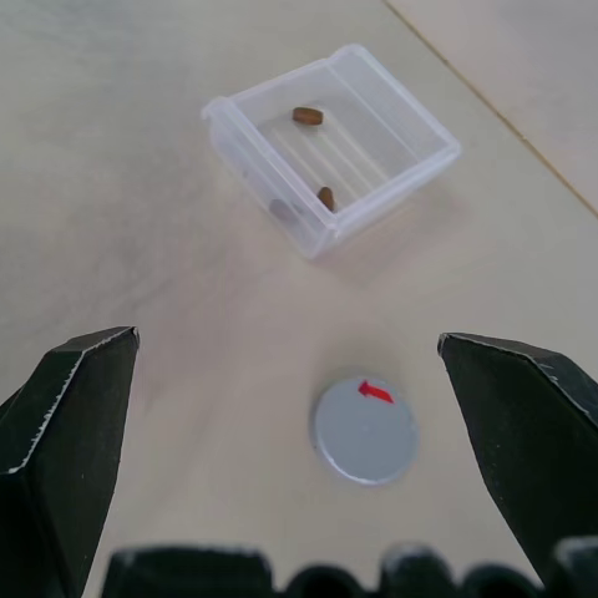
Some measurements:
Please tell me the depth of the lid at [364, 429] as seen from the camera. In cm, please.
22.6 cm
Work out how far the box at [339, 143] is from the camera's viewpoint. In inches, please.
12.1 in
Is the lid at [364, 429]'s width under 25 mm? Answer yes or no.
no
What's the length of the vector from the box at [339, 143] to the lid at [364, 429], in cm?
17.6 cm
